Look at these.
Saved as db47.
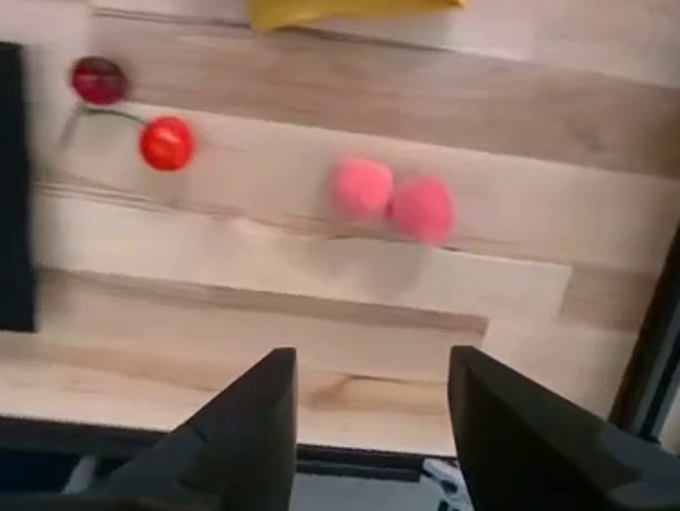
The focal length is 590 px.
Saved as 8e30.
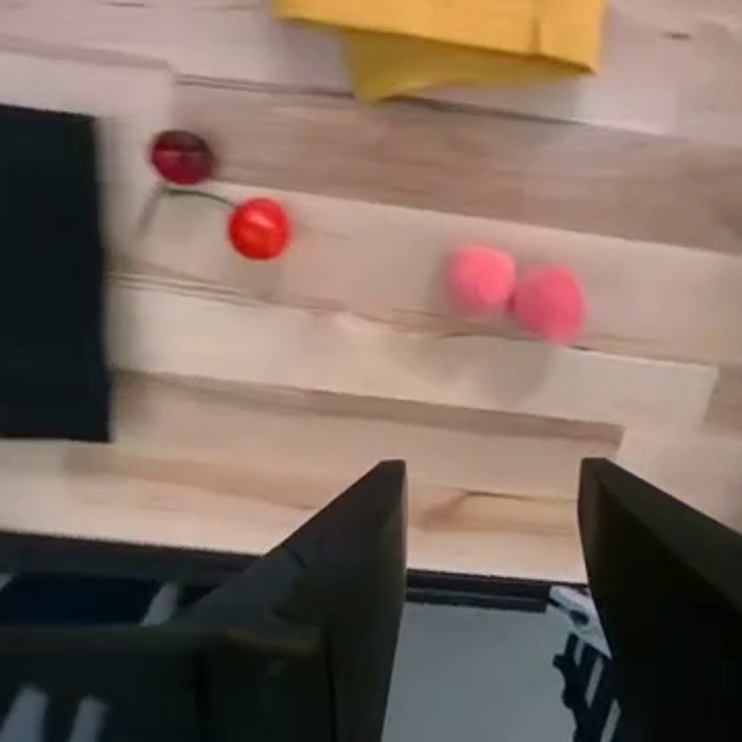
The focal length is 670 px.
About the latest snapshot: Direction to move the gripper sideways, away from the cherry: right.
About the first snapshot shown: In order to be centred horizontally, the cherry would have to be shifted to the right.
